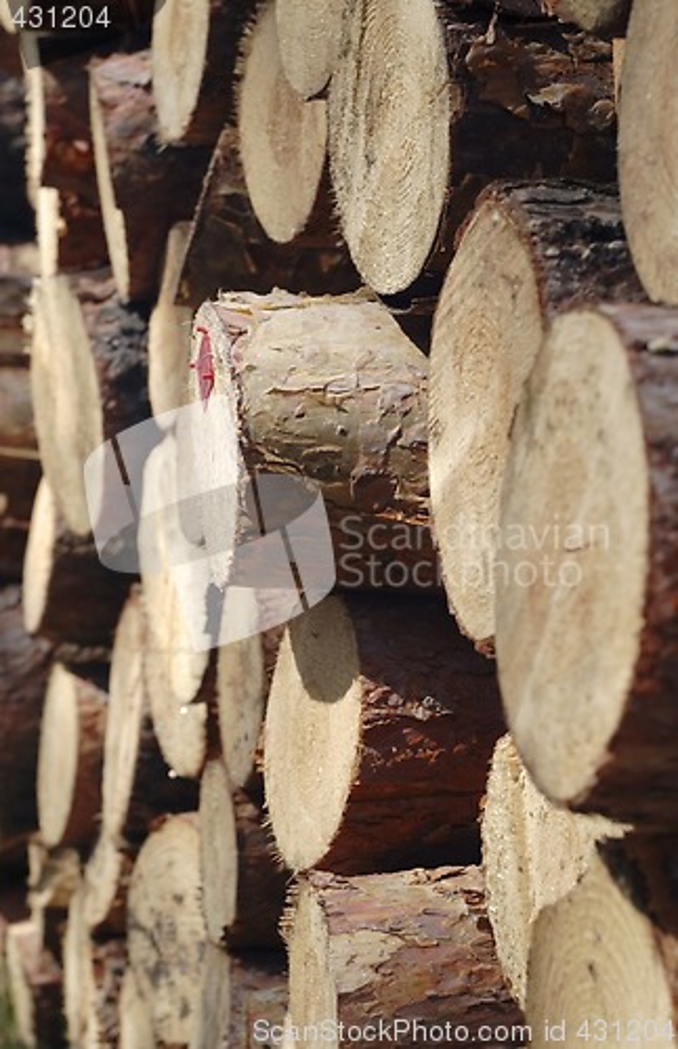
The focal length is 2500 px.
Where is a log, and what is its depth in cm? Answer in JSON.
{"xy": [502, 351], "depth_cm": 107.6}
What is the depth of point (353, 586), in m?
1.350
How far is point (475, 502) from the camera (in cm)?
110.8
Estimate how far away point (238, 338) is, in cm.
125.7
